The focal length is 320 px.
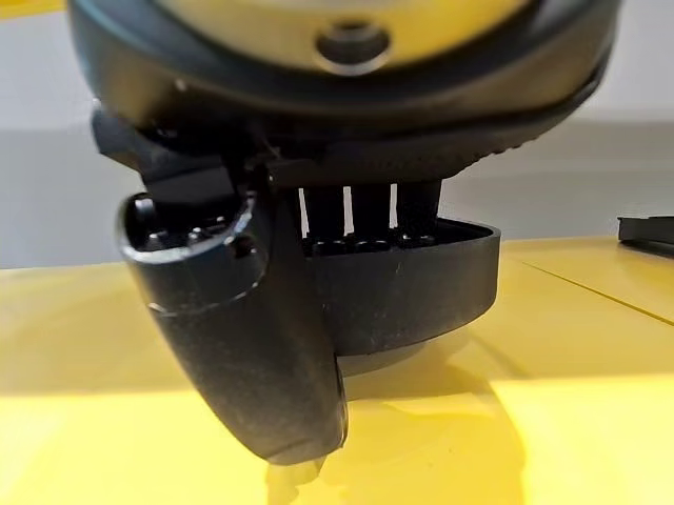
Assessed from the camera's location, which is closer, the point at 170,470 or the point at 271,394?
the point at 271,394

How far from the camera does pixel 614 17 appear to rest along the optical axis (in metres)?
0.040

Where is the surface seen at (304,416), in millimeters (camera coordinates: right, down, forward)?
(-7, 34, 72)

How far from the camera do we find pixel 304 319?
0.223 ft

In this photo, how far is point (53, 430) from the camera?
11.6cm

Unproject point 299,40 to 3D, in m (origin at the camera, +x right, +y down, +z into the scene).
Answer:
(-0.005, -0.031, 0.045)

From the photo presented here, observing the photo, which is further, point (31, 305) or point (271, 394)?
point (31, 305)

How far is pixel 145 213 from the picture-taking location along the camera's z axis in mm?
61

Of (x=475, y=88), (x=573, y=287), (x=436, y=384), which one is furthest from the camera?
(x=573, y=287)

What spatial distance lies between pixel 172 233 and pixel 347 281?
4.2cm

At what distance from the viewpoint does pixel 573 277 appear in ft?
0.819

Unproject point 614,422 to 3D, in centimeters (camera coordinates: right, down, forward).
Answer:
(9.0, 5.2, 10.2)

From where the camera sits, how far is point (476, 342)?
0.156 meters

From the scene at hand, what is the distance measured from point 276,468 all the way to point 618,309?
0.669 feet

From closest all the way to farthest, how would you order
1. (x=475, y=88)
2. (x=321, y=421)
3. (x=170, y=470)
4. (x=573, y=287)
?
(x=475, y=88), (x=321, y=421), (x=170, y=470), (x=573, y=287)

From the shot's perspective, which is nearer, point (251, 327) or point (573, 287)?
point (251, 327)

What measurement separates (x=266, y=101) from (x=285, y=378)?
0.053 meters

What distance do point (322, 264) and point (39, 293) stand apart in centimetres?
40.3

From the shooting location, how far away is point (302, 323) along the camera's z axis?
0.067m

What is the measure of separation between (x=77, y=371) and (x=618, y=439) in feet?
0.727

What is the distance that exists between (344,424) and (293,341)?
1.65 inches

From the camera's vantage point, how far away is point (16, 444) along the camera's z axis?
0.110 meters

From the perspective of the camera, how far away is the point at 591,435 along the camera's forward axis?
9.8cm
